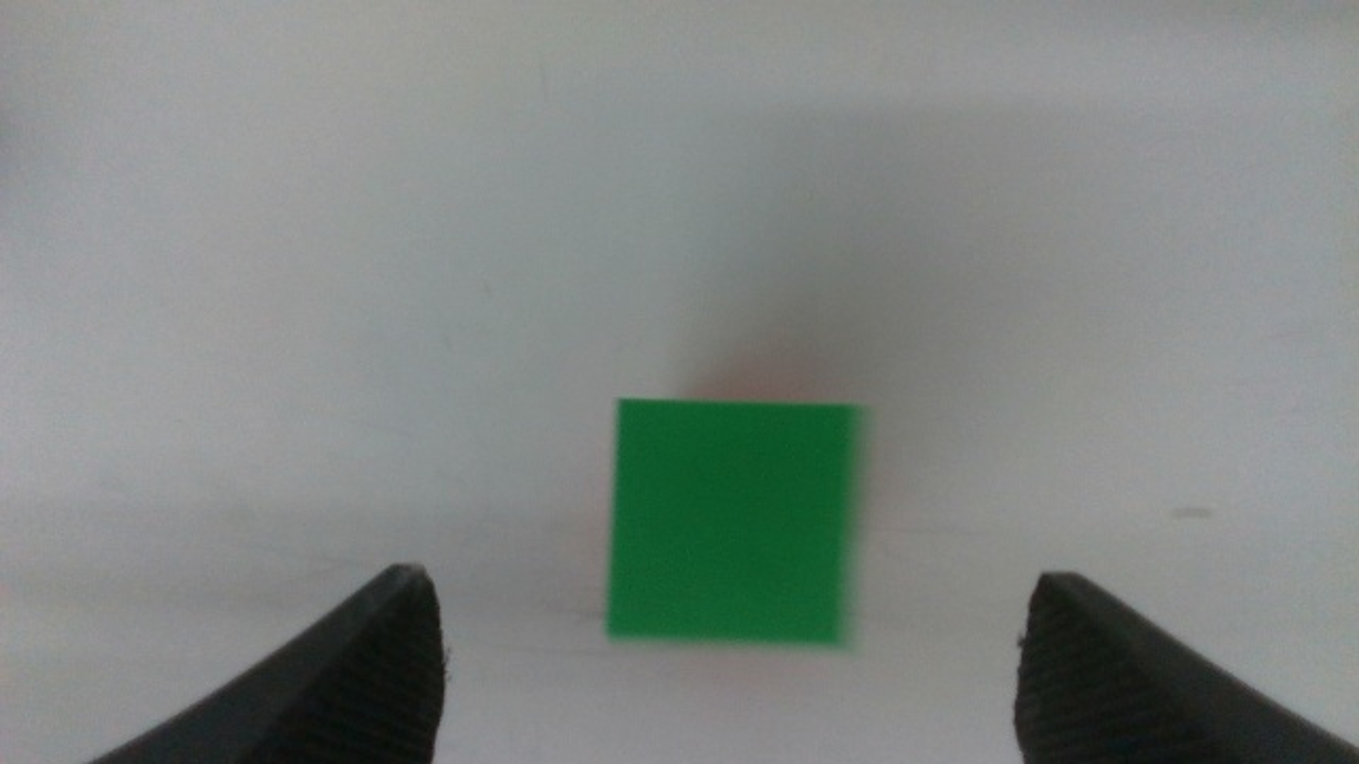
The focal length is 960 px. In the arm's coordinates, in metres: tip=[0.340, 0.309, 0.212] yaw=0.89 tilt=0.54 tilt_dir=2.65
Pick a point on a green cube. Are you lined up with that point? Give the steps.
Green cube: at (733, 480)
Where the gripper would land: (758, 600)
Error right in the image ≈ -0.005 m
Error up in the image ≈ 0.025 m
Image right, in the arm's axes = (cos(yaw), sin(yaw)) = (cos(0.89), sin(0.89)) = (0.629, 0.777)
Image up, in the arm's axes = (-sin(yaw), cos(yaw)) = (-0.777, 0.629)
Move = error right × image right + error up × image up = -0.005 × (0.629, 0.777) + 0.025 × (-0.777, 0.629) = (-0.023, 0.012) m
Target = tip + move = (0.340, 0.309) + (-0.023, 0.012) = (0.317, 0.321) m
Length of the move = √((-0.023)² + 0.012²) = 0.026 m
Lined up (within 0.02 m)? 0.026 ≥ 0.02, so no
